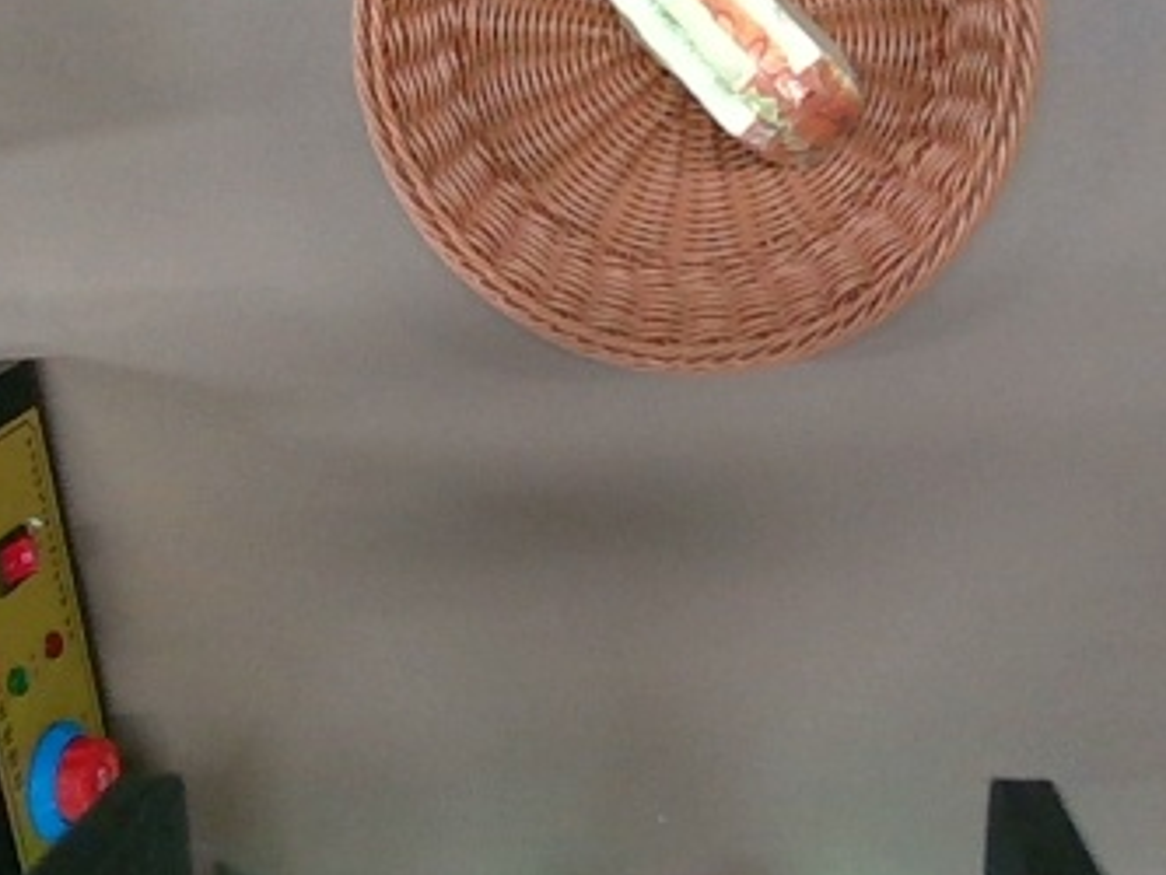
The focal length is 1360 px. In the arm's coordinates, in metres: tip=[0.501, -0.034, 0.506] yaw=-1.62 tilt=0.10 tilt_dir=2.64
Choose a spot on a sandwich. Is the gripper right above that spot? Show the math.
Sandwich: at (709, 8)
Where the gripper would land: (711, 212)
Gap right in the image ~ 0.002 m
Gap up in the image ~ 0.093 m
Image right, in the arm's axes = (cos(yaw), sin(yaw)) = (cos(-1.62), sin(-1.62)) = (-0.049, -0.999)
Image up, in the arm's axes = (-sin(yaw), cos(yaw)) = (0.999, -0.049)
Move = gap right * image right + gap up * image up = 0.002 * (-0.049, -0.999) + 0.093 * (0.999, -0.049) = (0.093, -0.007) m
Target = tip + move = (0.501, -0.034) + (0.093, -0.007) = (0.594, -0.041) m
Length of the move = sqrt(0.093**2 + (-0.007)**2) = 0.093 m
Lined up (within 0.02 m)? 0.093 >= 0.02, so no
